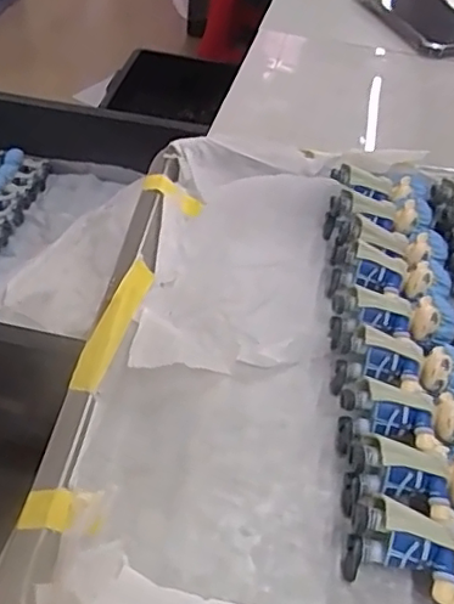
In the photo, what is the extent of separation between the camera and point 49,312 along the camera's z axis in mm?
705

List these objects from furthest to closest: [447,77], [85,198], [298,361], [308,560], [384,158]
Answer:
[85,198]
[447,77]
[384,158]
[298,361]
[308,560]

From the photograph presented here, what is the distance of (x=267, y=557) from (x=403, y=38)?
0.545 metres

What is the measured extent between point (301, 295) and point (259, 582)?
0.524 feet

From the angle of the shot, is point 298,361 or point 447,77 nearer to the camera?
point 298,361

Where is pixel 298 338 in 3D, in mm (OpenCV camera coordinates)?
(36, 18, 348)

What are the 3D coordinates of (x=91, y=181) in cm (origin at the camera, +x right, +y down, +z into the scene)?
(-18.4, -16.4, 90.3)

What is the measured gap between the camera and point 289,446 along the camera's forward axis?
308 mm

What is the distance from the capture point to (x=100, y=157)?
88.8 cm

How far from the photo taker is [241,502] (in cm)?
28.6

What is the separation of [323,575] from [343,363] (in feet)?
0.333

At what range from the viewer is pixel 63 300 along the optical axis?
715 mm

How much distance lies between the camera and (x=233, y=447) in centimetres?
30.3

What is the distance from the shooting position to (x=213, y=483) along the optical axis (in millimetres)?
291

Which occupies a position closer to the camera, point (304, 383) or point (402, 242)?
point (304, 383)

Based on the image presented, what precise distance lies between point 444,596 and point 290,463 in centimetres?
8.0

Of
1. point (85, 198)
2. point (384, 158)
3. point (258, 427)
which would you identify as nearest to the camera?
point (258, 427)

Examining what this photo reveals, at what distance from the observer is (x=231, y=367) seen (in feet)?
1.095

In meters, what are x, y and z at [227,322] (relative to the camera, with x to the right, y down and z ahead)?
(0.000, 0.011, 0.357)

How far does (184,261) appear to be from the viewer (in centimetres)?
37.7

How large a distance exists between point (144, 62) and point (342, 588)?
4.442ft

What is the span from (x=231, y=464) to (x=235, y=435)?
1.5 cm
